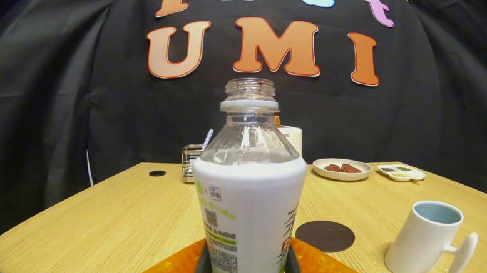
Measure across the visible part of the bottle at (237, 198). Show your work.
Actual size ≈ 5.0 cm
Edge pixels: (196, 190), (297, 211)
Size in pixels = sqrt((297 - 196)^2 + (211 - 190)^2) = 103 px
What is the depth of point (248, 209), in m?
0.087
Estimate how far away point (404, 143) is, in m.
0.770
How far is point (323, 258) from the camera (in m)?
0.105
